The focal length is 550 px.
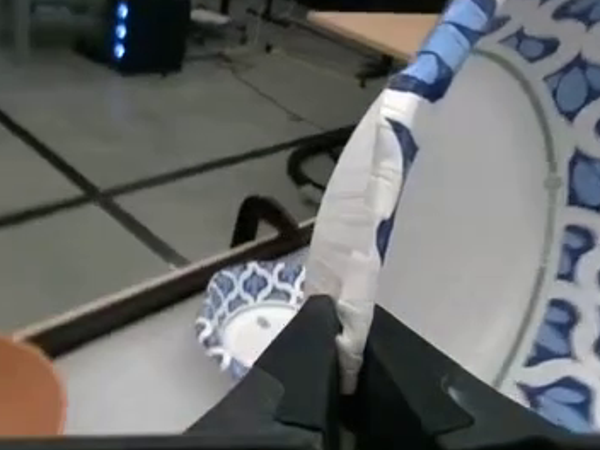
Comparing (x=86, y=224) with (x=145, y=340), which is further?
(x=86, y=224)

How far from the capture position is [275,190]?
2371 mm

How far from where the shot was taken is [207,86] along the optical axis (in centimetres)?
329.2

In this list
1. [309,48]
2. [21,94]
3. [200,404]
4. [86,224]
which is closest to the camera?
[200,404]

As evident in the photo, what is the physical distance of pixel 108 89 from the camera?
9.413ft

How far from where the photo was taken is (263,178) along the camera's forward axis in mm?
2440

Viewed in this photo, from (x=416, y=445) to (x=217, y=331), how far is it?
1.602ft

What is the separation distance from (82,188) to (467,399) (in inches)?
82.56

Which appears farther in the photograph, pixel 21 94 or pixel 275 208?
pixel 21 94

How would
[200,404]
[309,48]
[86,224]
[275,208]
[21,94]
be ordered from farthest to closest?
[309,48]
[21,94]
[86,224]
[275,208]
[200,404]

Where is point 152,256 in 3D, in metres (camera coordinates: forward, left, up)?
(1.752, 0.472, -0.101)

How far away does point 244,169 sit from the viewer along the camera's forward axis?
2461 millimetres

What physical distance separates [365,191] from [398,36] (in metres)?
1.83

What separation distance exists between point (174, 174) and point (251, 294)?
5.760 ft

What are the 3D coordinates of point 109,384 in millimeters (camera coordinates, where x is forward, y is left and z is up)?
(466, 163, -136)

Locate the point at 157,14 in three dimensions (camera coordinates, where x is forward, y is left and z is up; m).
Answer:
(2.886, 0.753, 1.110)

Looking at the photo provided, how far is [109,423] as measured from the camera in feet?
1.43

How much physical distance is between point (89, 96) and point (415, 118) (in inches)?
114.03

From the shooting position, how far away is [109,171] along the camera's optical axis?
84.23 inches

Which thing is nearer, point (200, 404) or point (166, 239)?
point (200, 404)

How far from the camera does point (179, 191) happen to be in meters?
2.15

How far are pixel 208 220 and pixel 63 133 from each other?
810 mm

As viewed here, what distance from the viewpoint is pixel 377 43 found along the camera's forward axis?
65.35 inches
